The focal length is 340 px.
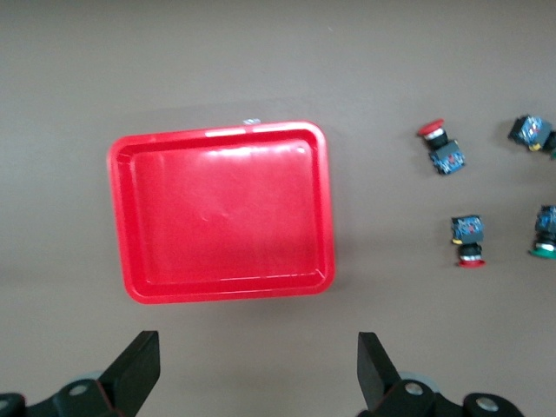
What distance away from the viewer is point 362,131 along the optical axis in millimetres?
514

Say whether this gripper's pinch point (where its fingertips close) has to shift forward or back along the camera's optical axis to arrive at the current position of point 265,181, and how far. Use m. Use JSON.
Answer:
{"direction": "forward", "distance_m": 0.363}

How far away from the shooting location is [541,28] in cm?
48.7

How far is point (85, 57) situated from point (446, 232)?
0.627m

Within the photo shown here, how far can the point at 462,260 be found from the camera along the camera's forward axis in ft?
1.675

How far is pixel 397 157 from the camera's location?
51.7cm

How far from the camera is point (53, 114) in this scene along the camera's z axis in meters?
0.531

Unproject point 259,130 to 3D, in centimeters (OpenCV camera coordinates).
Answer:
(-3.1, -11.9, 49.3)

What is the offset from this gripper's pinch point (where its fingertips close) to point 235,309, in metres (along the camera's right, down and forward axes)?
(-0.064, 0.098, 0.390)

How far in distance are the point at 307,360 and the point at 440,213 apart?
1.056 feet

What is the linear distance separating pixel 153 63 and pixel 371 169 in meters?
0.374

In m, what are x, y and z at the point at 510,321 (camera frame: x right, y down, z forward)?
(0.370, 0.177, 0.537)

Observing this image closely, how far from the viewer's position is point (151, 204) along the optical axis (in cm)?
53.9

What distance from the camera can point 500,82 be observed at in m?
0.498

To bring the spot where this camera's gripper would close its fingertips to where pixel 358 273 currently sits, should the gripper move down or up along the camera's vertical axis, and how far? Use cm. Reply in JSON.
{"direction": "down", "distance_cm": 3.5}

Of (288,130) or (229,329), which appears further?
(229,329)

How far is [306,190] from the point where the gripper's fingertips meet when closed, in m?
0.378

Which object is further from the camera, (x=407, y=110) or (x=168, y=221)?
(x=168, y=221)

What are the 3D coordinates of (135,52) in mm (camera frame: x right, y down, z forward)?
(-223, -246, 515)

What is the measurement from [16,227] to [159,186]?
0.256 metres

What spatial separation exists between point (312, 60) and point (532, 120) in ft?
1.079

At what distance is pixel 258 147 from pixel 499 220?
393mm

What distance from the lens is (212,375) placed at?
569 millimetres

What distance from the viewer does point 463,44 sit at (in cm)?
49.4
